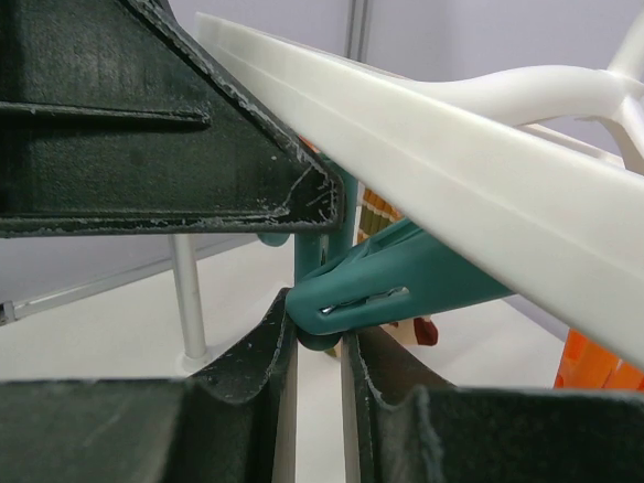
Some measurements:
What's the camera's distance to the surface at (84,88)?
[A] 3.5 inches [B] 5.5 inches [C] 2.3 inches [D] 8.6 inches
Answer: [A]
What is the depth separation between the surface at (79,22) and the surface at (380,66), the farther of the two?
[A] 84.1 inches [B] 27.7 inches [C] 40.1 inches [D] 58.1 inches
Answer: [B]
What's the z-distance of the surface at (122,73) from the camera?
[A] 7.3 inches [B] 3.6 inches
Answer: [B]
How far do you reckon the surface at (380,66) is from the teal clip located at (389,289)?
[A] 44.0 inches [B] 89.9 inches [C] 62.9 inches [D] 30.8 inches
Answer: [D]
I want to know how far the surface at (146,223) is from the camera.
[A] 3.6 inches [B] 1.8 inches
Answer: [A]
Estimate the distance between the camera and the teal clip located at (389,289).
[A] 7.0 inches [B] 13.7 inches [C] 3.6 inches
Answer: [C]
